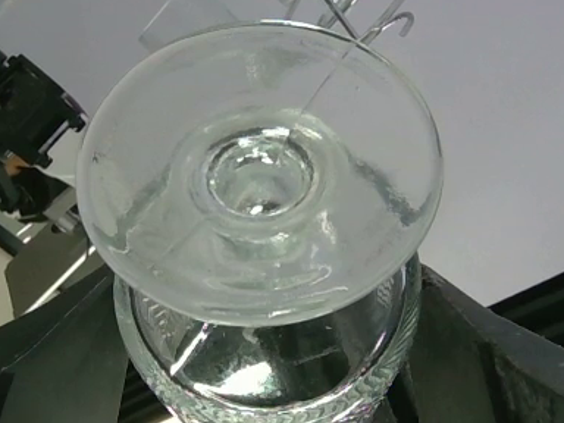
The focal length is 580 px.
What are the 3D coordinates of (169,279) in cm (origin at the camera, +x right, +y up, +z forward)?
(-1.8, -1.1, 8.9)

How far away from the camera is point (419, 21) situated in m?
0.75

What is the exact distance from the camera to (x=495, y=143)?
83.9 centimetres

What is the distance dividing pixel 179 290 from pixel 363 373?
43mm

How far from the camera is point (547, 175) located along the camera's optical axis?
863 mm

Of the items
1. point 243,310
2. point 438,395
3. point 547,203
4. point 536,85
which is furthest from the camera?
point 547,203

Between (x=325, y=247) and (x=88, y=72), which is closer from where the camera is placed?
(x=325, y=247)

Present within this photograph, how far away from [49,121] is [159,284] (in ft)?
1.58

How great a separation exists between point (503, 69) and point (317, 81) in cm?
75.4

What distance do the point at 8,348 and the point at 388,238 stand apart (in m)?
0.06

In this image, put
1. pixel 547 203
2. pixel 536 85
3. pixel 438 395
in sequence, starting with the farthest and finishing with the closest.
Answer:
pixel 547 203 → pixel 536 85 → pixel 438 395

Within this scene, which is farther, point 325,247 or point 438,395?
point 438,395

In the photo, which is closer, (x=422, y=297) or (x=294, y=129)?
(x=294, y=129)

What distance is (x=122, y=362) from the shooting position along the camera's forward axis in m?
0.14

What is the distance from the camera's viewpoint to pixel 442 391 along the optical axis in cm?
11.3

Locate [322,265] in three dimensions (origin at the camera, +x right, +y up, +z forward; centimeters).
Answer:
(0.6, -0.8, 9.1)

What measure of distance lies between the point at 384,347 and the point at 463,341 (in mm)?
16

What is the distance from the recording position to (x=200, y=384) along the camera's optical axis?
0.11 m

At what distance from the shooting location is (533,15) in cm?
73.8

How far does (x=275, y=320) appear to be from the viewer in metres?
0.09

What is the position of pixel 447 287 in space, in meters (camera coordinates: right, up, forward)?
(0.035, -0.016, 0.122)

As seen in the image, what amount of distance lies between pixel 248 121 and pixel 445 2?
2.354 ft

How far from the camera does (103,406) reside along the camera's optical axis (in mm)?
120
